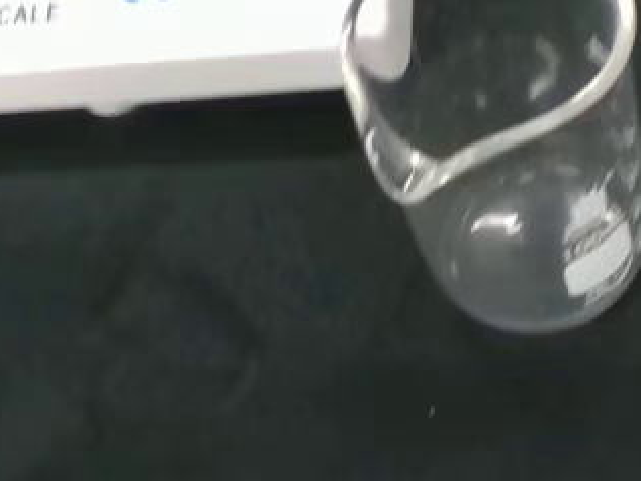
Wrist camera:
Input: What distance separates the point at column 393, row 130 from the camera?
Output: About 219 mm
Input: Is the point at column 500, row 290 further back in the scene than the point at column 148, row 338?
Output: No
Input: Would you say the point at column 344, row 287 sits under 140 mm away from the camera?
Output: No
